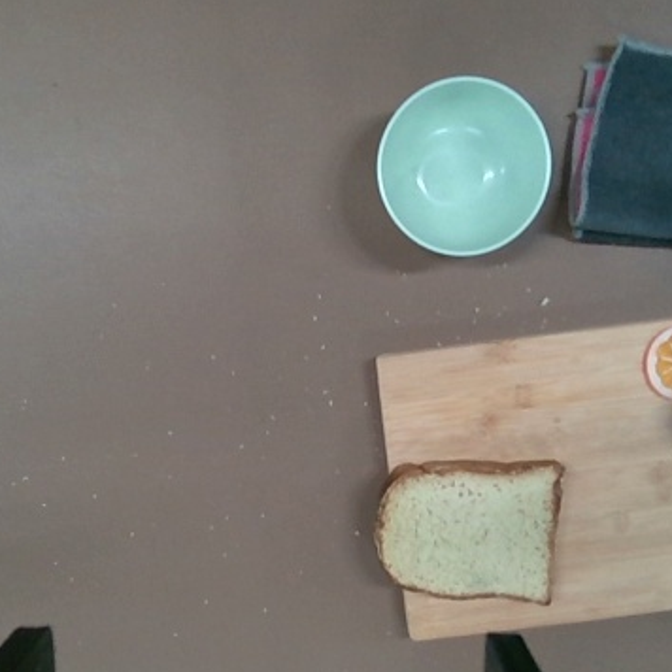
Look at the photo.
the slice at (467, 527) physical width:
136 millimetres
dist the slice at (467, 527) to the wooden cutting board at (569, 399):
128 millimetres
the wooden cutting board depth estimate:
568 millimetres
